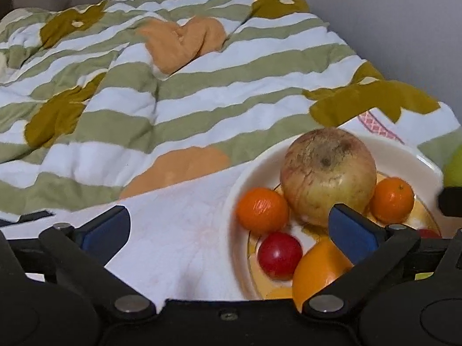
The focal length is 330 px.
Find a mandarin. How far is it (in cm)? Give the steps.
Pixel: (263, 210)
Edges: (241, 197), (286, 226)
Size in the image = √((286 - 241)² + (226 - 197)²) = 54 px
True size ≈ 3.7 cm
Distance = focal length × true size / size in the image = 330 × 3.7 / 54 = 22.6 cm
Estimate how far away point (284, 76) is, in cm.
68.8
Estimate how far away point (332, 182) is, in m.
0.207
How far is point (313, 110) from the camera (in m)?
0.528
